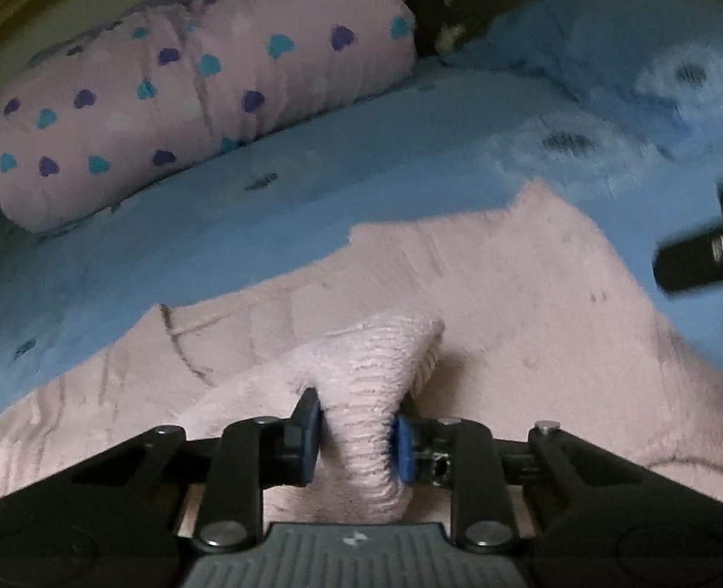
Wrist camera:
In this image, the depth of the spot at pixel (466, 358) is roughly 20.8 centimetres.
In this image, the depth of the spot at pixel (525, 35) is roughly 65.1 centimetres.
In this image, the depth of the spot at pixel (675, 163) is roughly 28.2 centimetres.
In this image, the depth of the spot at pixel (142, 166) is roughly 70.9 centimetres.
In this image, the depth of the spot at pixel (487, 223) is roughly 28.5 centimetres.
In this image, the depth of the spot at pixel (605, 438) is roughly 14.7 centimetres.
